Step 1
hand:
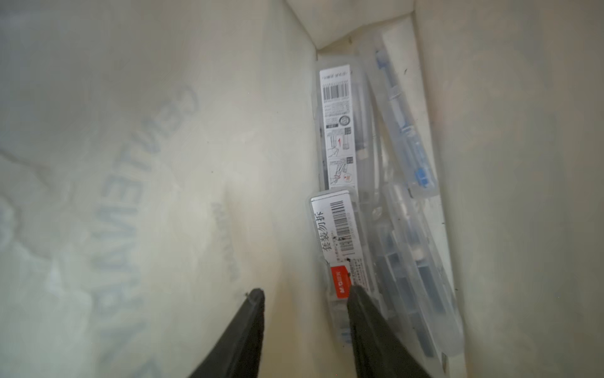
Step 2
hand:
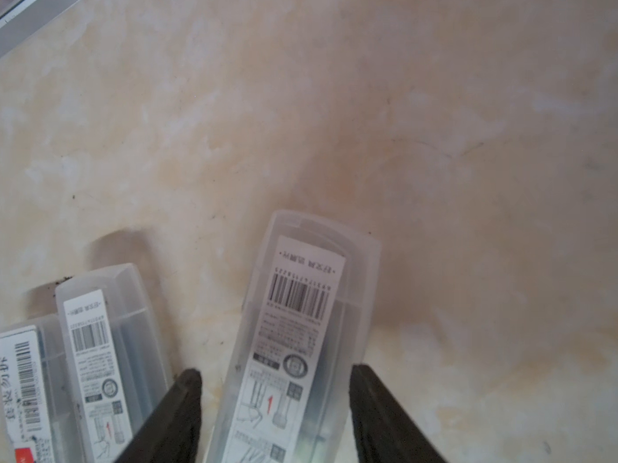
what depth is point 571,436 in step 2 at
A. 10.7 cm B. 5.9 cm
A.
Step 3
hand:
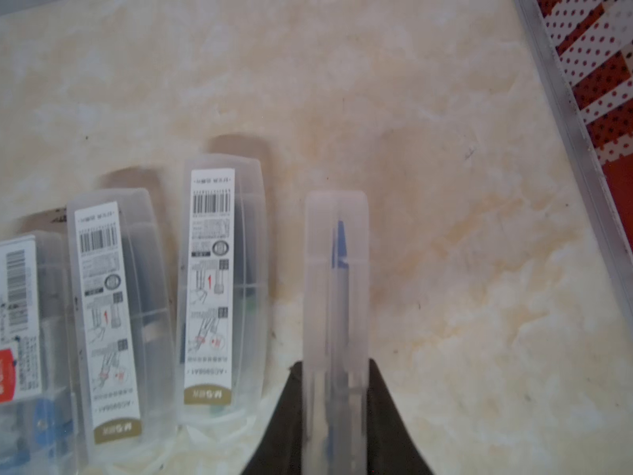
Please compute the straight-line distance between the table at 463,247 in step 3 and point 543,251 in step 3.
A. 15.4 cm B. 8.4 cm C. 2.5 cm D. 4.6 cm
D.
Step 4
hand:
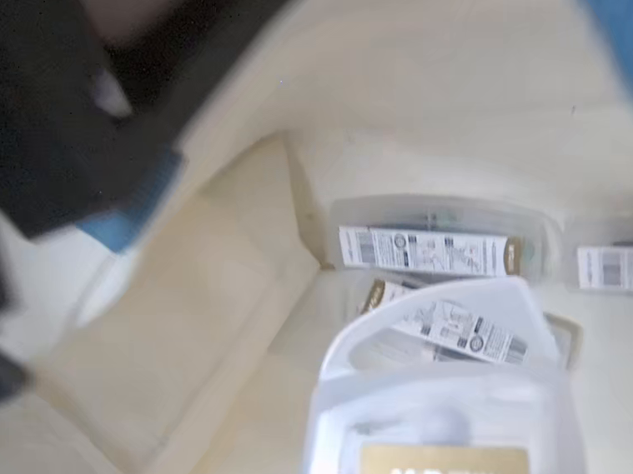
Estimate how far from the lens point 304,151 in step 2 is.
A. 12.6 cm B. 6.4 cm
A.
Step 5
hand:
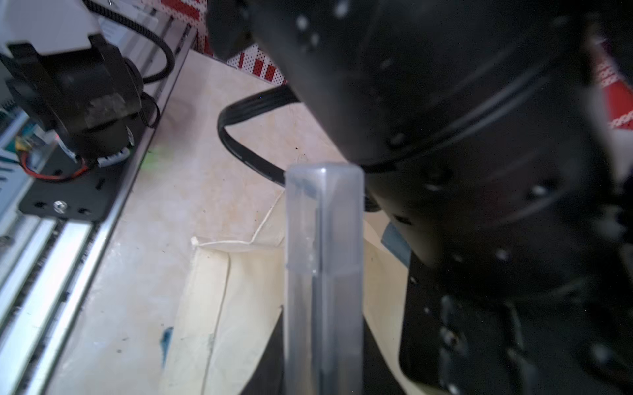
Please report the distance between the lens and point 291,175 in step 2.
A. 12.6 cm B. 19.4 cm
A.
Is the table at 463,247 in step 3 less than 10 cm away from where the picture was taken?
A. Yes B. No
B.
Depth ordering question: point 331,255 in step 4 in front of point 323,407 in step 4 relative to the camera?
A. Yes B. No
B.
